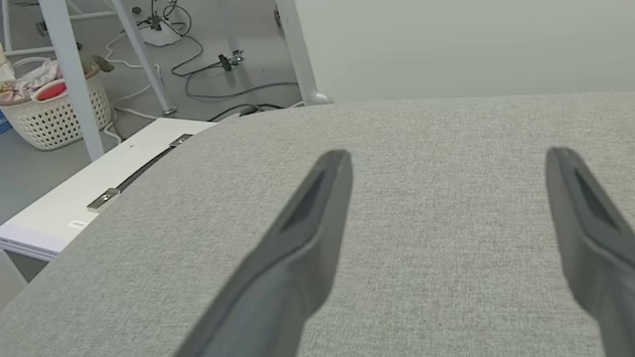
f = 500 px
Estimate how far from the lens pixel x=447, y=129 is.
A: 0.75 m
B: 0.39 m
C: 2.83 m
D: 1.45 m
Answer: B: 0.39 m
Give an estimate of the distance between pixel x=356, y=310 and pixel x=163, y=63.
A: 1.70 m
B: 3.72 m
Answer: A: 1.70 m
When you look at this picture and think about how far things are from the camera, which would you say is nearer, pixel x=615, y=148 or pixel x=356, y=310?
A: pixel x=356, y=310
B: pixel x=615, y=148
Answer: A: pixel x=356, y=310
